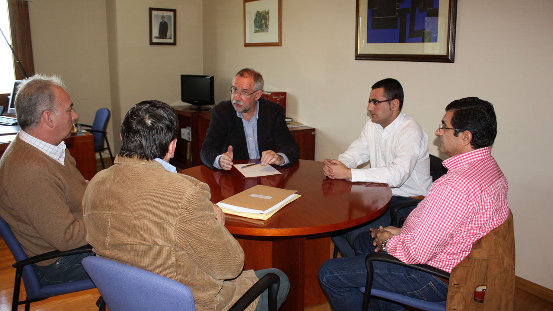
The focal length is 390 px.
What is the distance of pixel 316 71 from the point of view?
155 inches

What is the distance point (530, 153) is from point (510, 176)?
8.0 inches

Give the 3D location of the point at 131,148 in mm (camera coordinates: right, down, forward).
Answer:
(-453, -21, 1223)

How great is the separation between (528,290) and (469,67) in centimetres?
151

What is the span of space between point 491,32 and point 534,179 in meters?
0.97

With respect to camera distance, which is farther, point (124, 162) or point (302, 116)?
point (302, 116)

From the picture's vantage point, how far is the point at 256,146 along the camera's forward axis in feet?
9.59

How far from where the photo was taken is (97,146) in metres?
4.65

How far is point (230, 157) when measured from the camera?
230 cm

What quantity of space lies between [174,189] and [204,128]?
3.98m

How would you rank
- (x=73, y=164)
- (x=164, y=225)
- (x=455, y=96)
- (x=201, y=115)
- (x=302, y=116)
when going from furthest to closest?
(x=201, y=115) > (x=302, y=116) > (x=455, y=96) > (x=73, y=164) > (x=164, y=225)

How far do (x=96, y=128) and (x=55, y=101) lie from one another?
3.08 m

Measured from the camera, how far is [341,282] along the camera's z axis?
174cm

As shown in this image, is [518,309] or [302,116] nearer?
[518,309]

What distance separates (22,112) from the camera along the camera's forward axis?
1.78m

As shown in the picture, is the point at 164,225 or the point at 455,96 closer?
the point at 164,225

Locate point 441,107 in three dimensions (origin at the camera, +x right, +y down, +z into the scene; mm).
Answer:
(1203, -351, 2857)

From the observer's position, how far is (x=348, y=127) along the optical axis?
3.67 meters

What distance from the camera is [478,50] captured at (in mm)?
2594

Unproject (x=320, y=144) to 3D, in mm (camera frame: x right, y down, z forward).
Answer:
(453, -118, 4055)

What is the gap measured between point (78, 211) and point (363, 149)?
5.77ft

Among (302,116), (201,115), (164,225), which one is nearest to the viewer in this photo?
(164,225)

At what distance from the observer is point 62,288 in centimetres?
169
